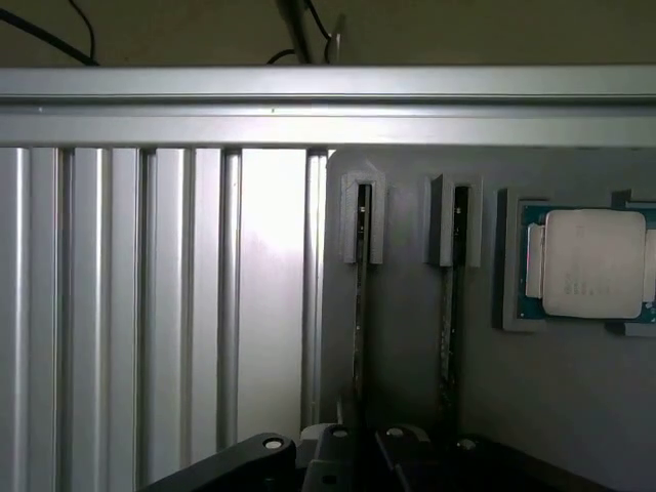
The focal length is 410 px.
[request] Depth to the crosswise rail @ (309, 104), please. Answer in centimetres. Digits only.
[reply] 18.5
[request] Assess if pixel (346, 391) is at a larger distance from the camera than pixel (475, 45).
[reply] nope
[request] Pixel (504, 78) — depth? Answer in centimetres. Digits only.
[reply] 17.8
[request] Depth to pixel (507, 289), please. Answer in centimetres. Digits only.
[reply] 16.4
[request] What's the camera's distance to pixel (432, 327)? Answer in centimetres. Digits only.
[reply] 17.4
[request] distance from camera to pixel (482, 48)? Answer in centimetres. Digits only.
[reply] 101.0
